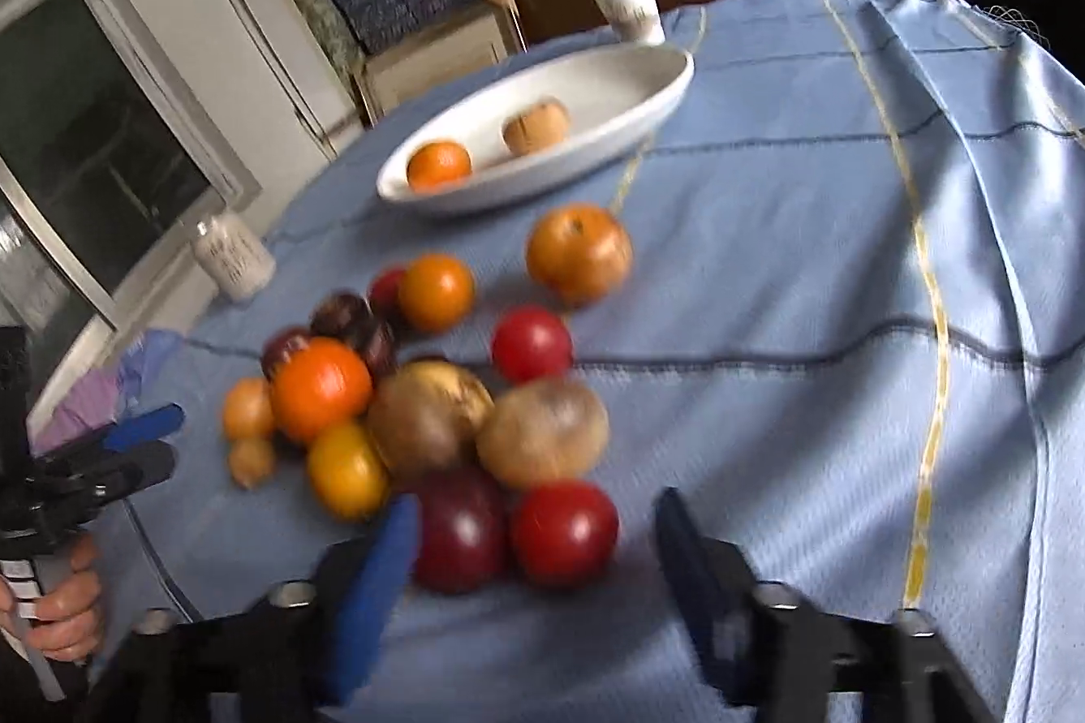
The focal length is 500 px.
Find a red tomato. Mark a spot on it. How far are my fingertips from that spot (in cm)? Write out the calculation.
Where the fingertips would meet: at (541, 509), depth ≈ 12.9 cm
Red tomato: at (567, 522), depth ≈ 12.5 cm
Forward = object depth − fingertip depth = 12.5 − 12.9 = -0.4 cm
Right of the fingertips ≈ 0.7 cm
Down from the fingertips ≈ 0.2 cm
Total distance = √(forward² + right² + down²) = √((-0.4)² + 0.7² + 0.2²) = 0.8 cm
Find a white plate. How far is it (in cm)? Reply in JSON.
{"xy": [617, 91], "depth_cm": 37.2}
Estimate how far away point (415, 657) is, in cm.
13.1
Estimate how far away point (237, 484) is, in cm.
24.2
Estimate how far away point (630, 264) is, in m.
0.22
